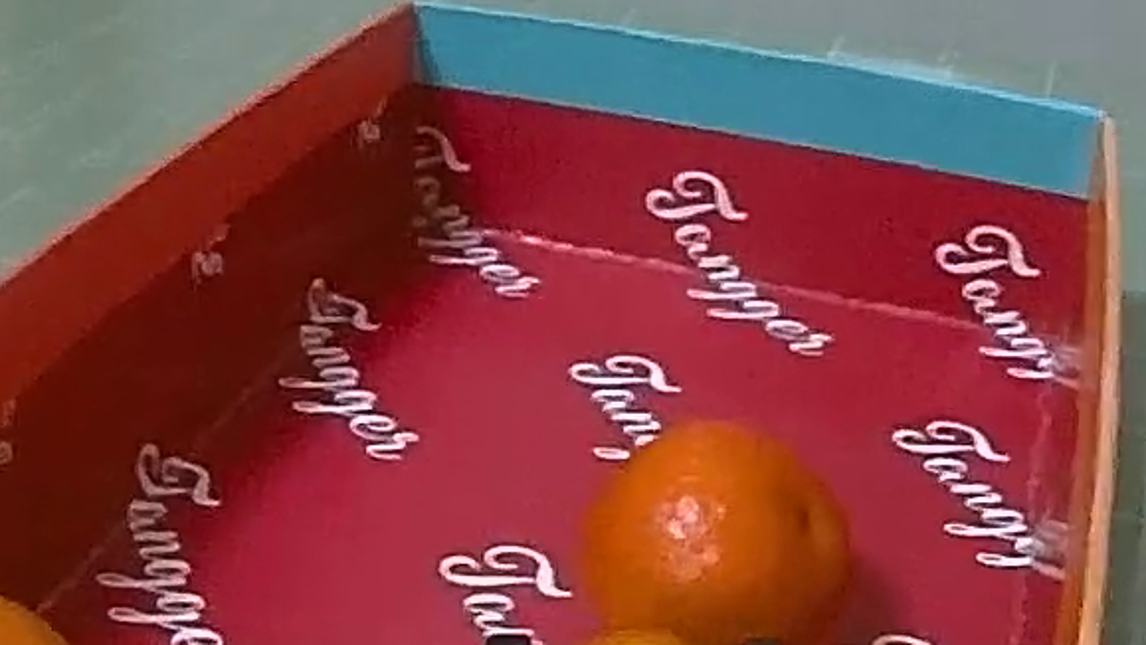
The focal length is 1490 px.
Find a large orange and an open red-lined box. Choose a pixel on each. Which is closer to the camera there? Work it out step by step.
Large orange: pixel (713, 539), depth ≈ 21.8 cm
Open red-lined box: pixel (86, 321), depth ≈ 24.8 cm
Compare the depths: 21.8 < 24.8
Answer: large orange
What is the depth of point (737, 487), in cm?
22.2
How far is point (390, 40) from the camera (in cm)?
34.3
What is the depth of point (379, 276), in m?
0.349
